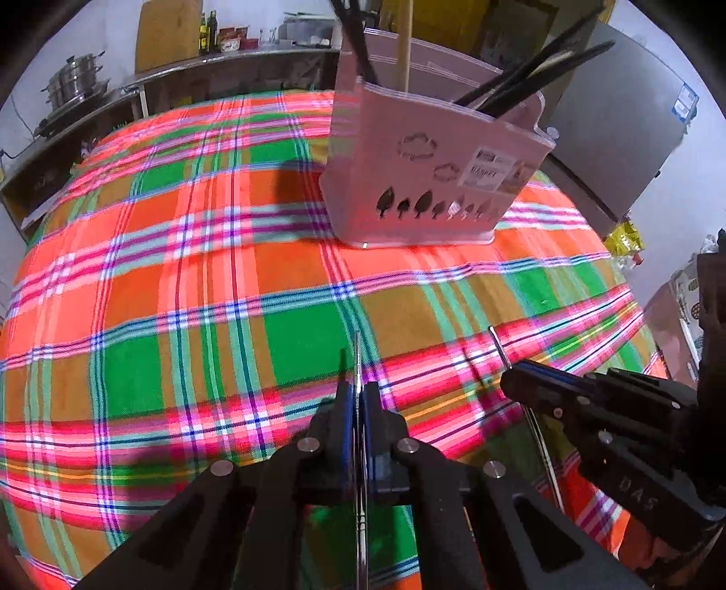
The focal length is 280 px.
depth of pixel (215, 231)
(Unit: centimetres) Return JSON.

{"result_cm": 16.8}

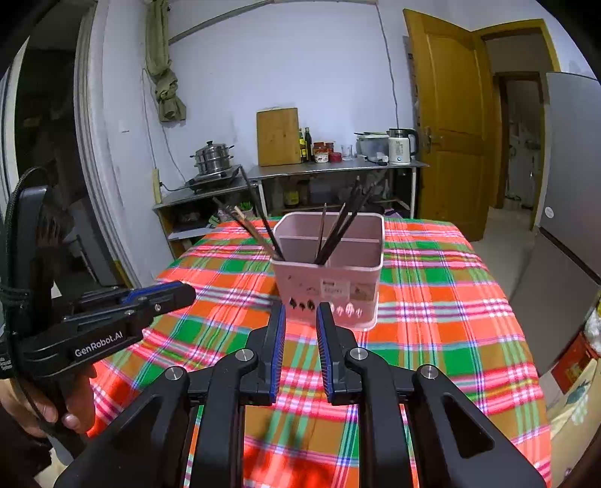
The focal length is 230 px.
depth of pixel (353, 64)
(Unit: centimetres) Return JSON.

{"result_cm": 131.5}

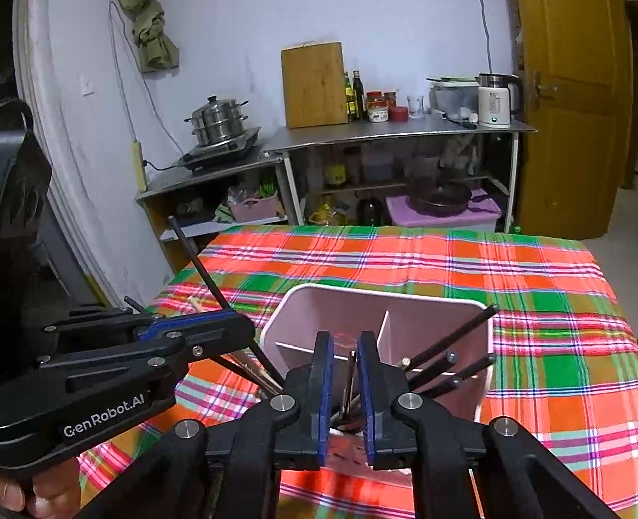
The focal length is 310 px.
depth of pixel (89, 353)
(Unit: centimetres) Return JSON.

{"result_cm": 9.0}

